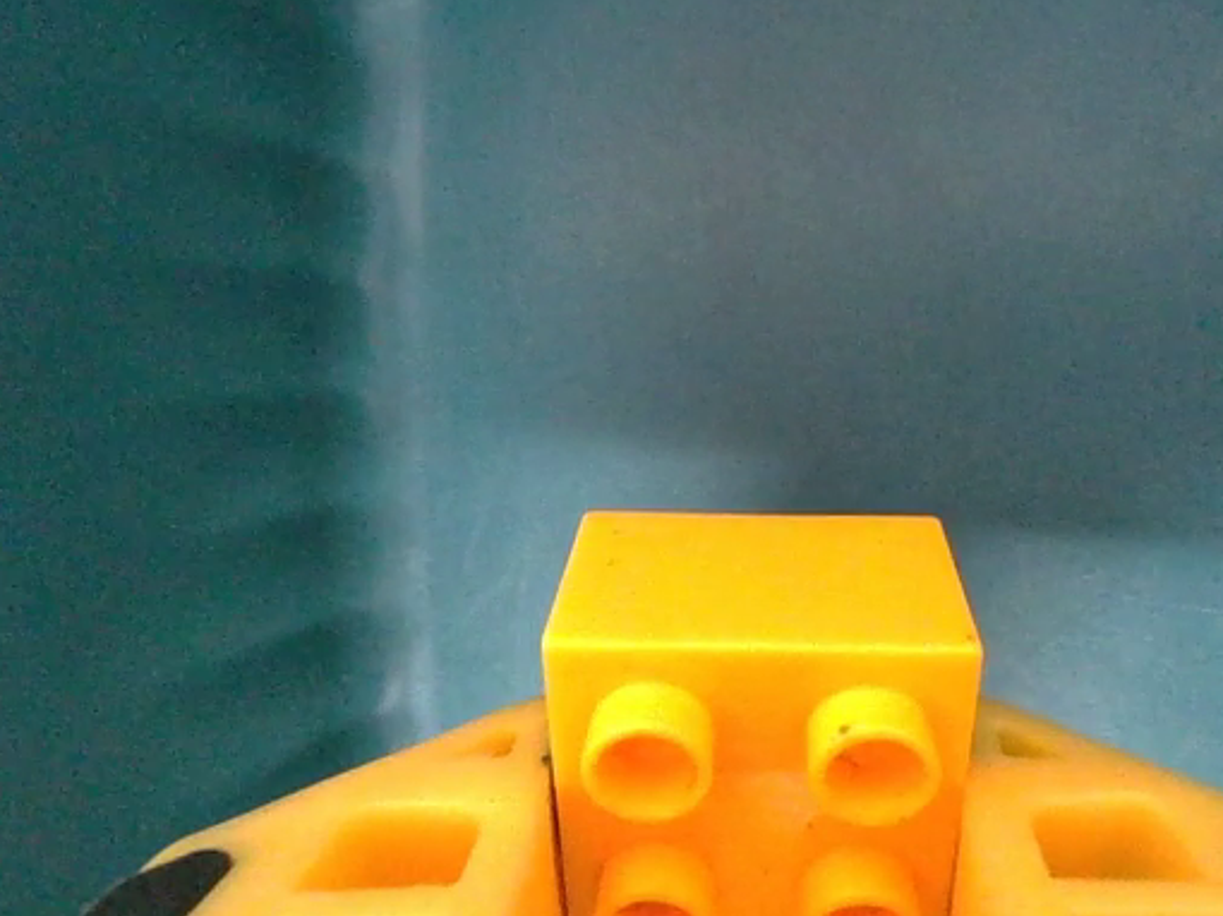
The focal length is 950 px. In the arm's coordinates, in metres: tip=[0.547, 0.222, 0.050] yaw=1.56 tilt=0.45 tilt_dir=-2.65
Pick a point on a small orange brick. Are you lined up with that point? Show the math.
Small orange brick: at (763, 732)
Where the gripper would land: (757, 750)
Offset right in the picture ≈ 0.006 m
Offset up in the picture ≈ 0.012 m
Picture right, in the arm's axes = (cos(yaw), sin(yaw)) = (cos(1.56), sin(1.56)) = (0.011, 1.000)
Picture up, in the arm's axes = (-sin(yaw), cos(yaw)) = (-1.000, 0.011)
Move = offset right × picture right + offset up × picture up = 0.006 × (0.011, 1.000) + 0.012 × (-1.000, 0.011) = (-0.012, 0.006) m
New position = tip + move = (0.547, 0.222) + (-0.012, 0.006) = (0.535, 0.228) m
Length of the move = √((-0.012)² + 0.006²) = 0.013 m
Lined up (within 0.02 m)? 0.013 < 0.02, so yes
